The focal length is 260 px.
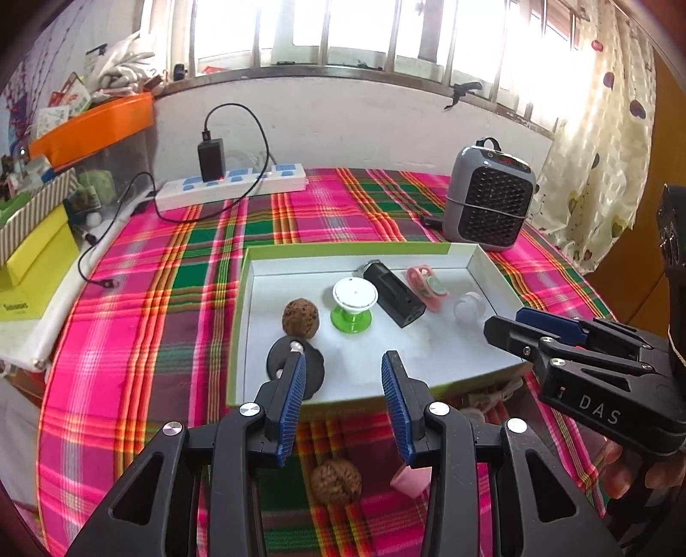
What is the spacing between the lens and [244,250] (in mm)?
275

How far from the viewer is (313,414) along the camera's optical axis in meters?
0.144

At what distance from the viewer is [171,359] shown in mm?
173

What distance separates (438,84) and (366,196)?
352mm

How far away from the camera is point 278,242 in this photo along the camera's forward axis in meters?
0.289

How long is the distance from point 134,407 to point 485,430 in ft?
0.719

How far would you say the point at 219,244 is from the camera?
0.928ft

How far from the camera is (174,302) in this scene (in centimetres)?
21.4

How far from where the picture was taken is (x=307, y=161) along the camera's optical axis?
519mm

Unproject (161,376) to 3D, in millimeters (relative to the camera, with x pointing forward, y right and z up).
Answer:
(161, -140, -65)

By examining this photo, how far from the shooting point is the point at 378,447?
0.482 feet

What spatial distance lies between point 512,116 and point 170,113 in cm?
81.1

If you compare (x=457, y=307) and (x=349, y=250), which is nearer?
(x=457, y=307)

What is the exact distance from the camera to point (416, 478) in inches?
4.55

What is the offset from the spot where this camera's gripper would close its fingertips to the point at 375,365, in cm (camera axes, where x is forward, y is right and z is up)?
(6.0, 2.5, -2.0)

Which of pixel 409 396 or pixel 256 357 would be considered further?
pixel 256 357

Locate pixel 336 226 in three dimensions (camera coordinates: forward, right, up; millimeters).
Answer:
(324, -8, 81)

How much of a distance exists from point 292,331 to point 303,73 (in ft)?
1.648

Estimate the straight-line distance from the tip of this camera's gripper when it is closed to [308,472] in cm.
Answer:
7.8

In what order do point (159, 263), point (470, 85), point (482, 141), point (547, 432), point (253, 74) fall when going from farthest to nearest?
point (470, 85), point (253, 74), point (482, 141), point (159, 263), point (547, 432)

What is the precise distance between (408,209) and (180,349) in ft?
1.155

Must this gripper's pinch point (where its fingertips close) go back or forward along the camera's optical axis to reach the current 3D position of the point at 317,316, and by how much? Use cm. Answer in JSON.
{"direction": "forward", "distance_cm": 6.7}

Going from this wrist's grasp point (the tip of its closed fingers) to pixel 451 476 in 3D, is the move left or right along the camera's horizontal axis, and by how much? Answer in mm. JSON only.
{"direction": "right", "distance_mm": 27}

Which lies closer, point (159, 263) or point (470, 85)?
point (159, 263)

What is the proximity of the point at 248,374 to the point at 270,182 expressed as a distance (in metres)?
0.308

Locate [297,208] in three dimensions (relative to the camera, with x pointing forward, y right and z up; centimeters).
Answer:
(35.3, -6.4, 11.7)

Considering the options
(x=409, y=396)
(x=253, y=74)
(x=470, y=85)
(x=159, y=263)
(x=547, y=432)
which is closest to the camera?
(x=409, y=396)
